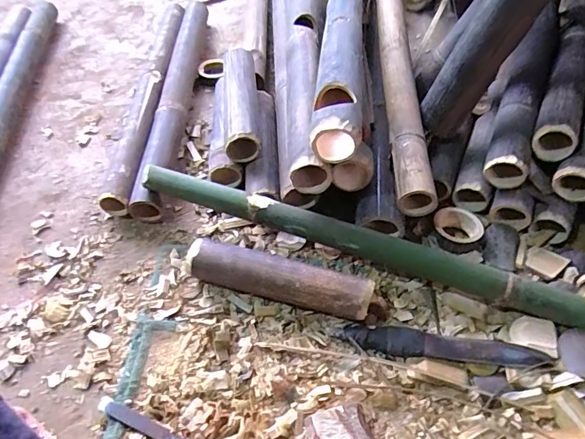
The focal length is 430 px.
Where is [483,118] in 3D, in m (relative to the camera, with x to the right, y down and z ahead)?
(0.339, -0.180, 0.787)

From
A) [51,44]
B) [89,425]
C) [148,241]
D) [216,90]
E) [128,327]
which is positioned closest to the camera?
[89,425]

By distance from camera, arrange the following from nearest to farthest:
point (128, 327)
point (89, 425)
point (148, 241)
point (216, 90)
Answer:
point (89, 425) < point (128, 327) < point (148, 241) < point (216, 90)

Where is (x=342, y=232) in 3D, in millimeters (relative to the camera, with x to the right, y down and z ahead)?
(70, 19, 621)

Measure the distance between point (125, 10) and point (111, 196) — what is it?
0.70 metres

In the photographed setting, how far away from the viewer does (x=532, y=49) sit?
0.85 m

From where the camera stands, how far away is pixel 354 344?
578 millimetres

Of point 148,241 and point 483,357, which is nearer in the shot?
point 483,357

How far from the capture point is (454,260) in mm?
597

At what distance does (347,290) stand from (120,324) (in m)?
0.32

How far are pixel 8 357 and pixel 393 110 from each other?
0.67 m

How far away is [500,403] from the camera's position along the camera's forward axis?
534mm

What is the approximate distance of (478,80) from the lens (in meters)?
0.67

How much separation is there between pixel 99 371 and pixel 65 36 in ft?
2.78

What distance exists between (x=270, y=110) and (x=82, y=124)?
1.255 feet

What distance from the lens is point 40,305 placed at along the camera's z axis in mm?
619

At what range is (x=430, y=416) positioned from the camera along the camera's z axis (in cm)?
53.7

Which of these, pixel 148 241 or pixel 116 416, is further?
pixel 148 241

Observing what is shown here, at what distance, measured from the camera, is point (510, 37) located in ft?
2.05

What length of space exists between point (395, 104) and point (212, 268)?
395 mm

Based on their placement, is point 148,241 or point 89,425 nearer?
point 89,425

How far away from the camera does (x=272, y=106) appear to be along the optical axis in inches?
31.99

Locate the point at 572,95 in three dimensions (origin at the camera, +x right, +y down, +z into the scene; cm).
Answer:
(43.7, -19.4, 69.5)
